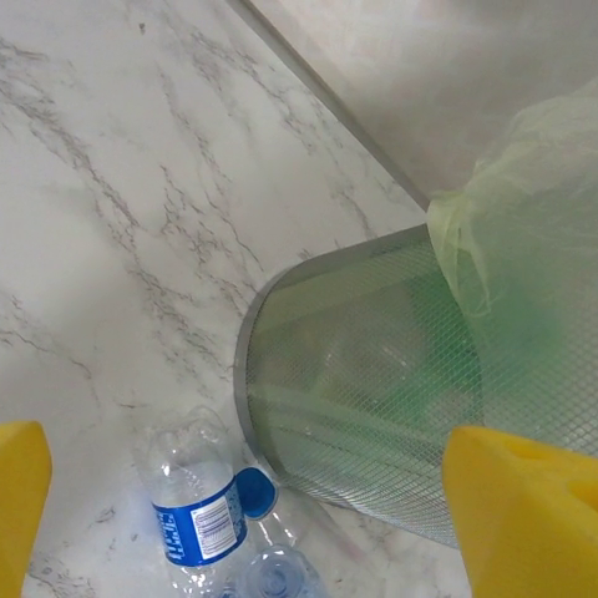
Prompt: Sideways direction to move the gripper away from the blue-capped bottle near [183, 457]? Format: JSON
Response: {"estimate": "right"}

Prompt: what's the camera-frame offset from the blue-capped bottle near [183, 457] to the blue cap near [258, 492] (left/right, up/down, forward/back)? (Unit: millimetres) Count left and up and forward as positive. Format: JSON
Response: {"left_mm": -48, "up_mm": -38, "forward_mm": 39}

